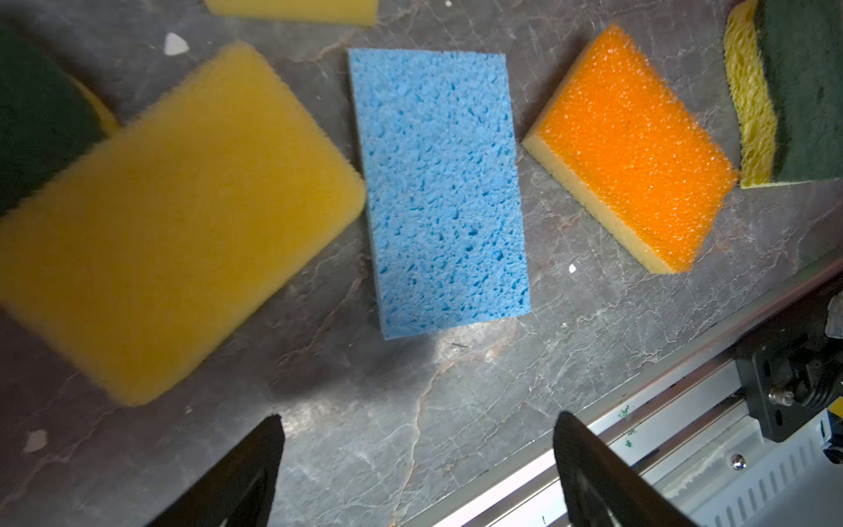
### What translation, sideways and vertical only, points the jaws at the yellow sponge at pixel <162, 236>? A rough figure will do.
0.09 meters to the left and 0.05 meters up

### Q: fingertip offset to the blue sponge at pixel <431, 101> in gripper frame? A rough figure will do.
0.01 meters to the right, 0.09 meters up and 0.09 meters forward

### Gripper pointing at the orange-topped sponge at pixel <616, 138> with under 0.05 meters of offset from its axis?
nope

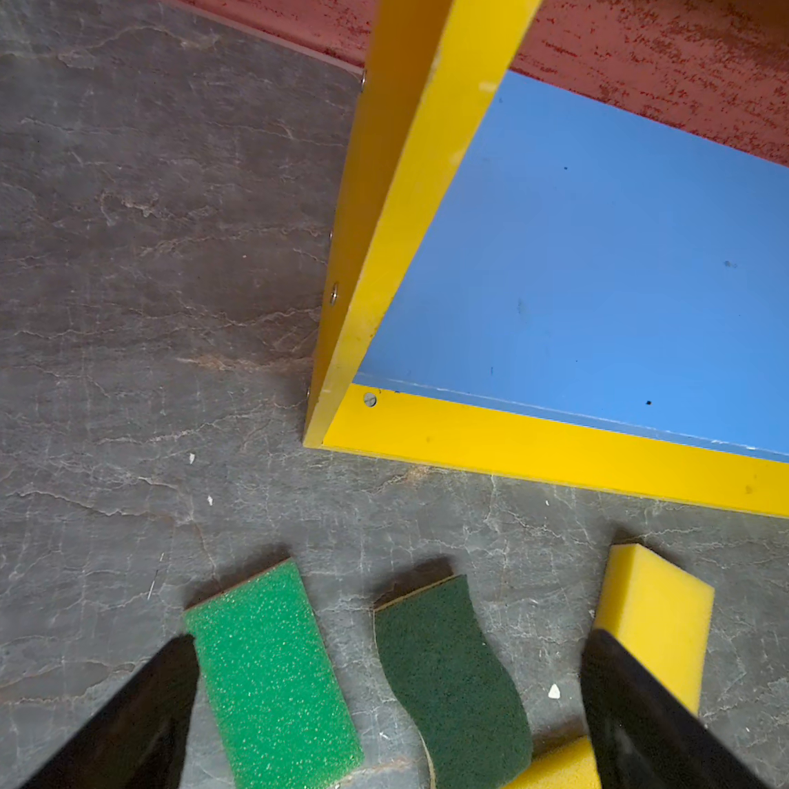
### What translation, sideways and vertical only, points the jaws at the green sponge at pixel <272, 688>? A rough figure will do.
0.07 meters to the left and 0.17 meters down

